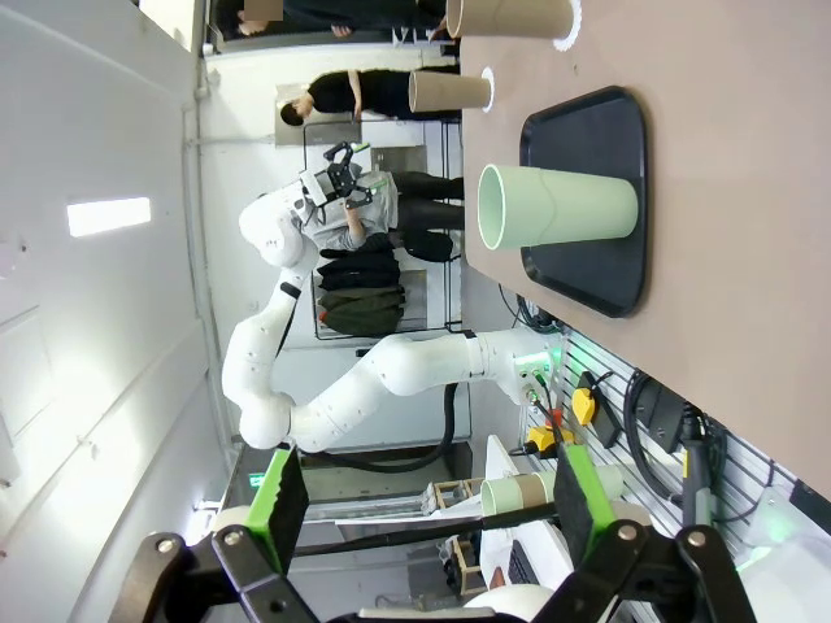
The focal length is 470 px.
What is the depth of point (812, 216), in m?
0.24
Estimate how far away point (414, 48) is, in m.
4.12
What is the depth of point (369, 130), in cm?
424.0
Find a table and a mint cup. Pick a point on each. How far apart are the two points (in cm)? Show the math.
Table: pixel (753, 195), depth ~ 29.5 cm
Mint cup: pixel (558, 209), depth ~ 43.5 cm
Offset in the image plane ~ 12.7 cm
Depth offset = 43.5 - 29.5 = 14.0 cm
Straight-line distance = sqrt(offset in the image plane**2 + depth offset**2) = sqrt(12.7**2 + 14.0**2) = 18.9 cm
